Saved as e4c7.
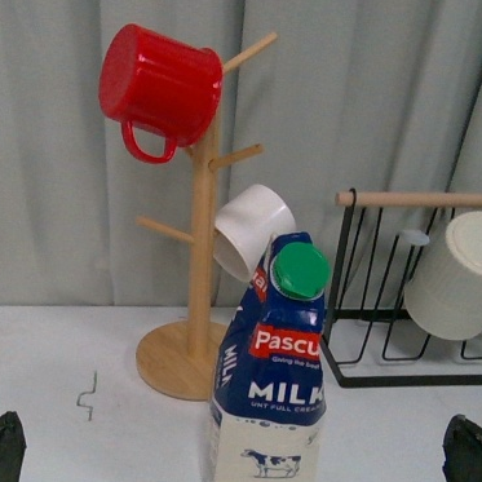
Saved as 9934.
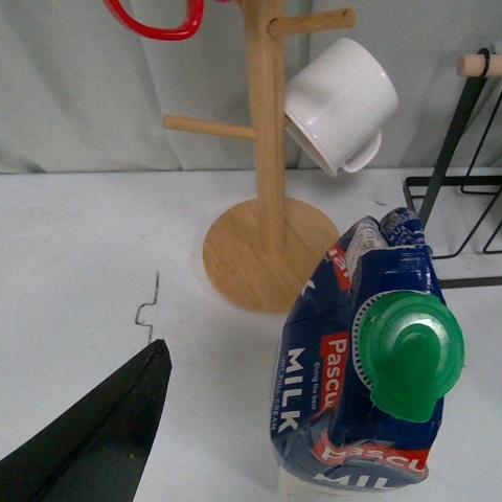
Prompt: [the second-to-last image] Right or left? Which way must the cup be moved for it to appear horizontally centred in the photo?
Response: right

